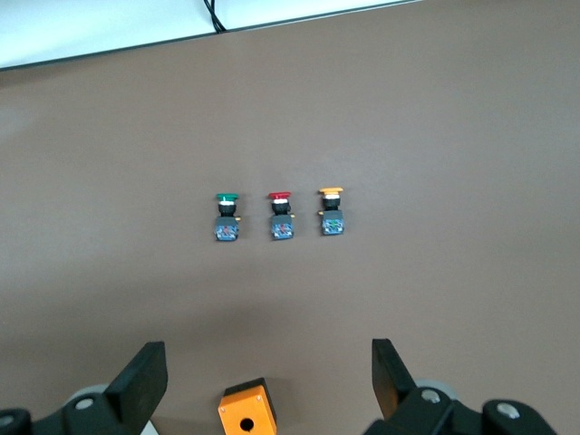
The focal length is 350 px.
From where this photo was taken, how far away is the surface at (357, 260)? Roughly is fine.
Close to 24 in.
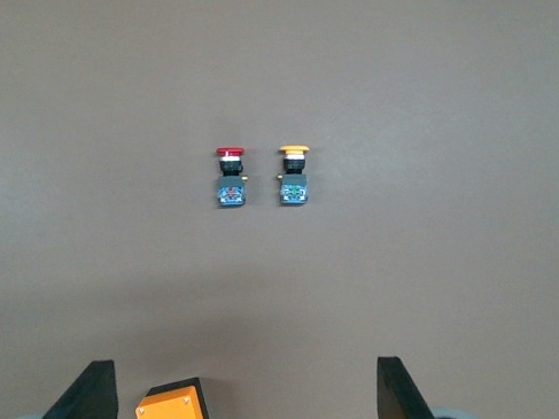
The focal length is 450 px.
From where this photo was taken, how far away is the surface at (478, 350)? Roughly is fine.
Close to 24 in.
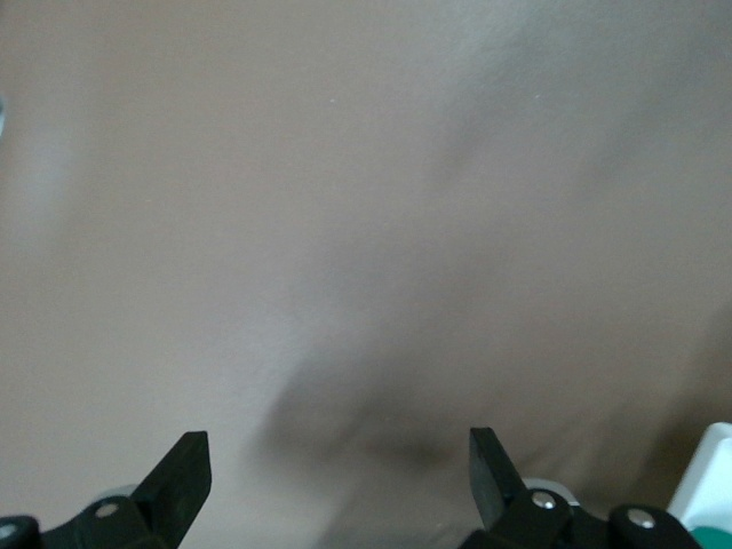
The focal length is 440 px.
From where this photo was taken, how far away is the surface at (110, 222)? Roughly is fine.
Close to 14 in.
